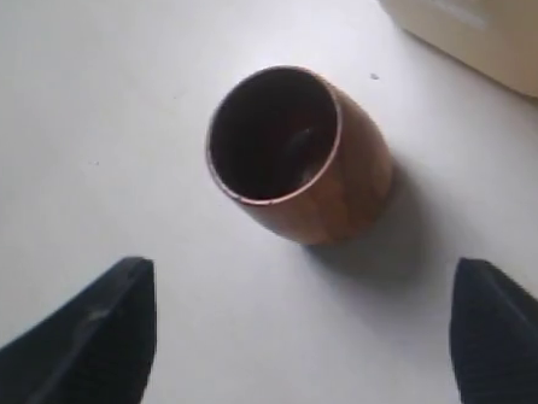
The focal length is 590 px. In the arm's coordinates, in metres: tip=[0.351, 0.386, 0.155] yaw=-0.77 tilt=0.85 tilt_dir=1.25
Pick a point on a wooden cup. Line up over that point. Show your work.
Wooden cup: at (300, 157)
Going straight down, the gripper lands at: (472, 347)
Offset right in the image ~ -0.080 m
Offset up in the image ~ 0.097 m
Image right, in the arm's axes = (cos(yaw), sin(yaw)) = (cos(-0.77), sin(-0.77)) = (0.718, -0.696)
Image up, in the arm's axes = (-sin(yaw), cos(yaw)) = (0.696, 0.718)
Move = offset right * image right + offset up * image up = -0.080 * (0.718, -0.696) + 0.097 * (0.696, 0.718) = (0.010, 0.125) m
New position = tip + move = (0.351, 0.386) + (0.010, 0.125) = (0.361, 0.511) m
Distance to move = sqrt(0.010**2 + 0.125**2) = 0.125 m
Lined up before moving (within 0.02 m)? 0.125 >= 0.02, so no
